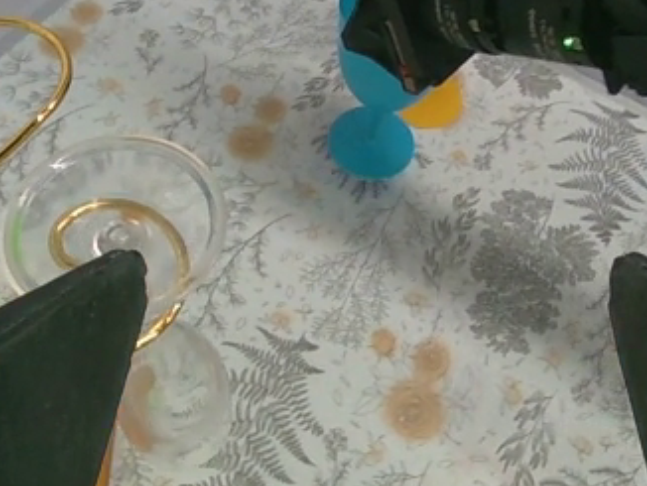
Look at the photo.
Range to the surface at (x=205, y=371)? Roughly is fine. 58 cm or so.
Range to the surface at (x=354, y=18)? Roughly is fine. 47 cm or so.
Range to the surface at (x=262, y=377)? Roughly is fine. 59 cm or so.
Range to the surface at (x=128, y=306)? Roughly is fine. 15 cm or so.
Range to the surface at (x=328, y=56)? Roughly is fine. 73 cm or so.
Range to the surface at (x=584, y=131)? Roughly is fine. 71 cm or so.
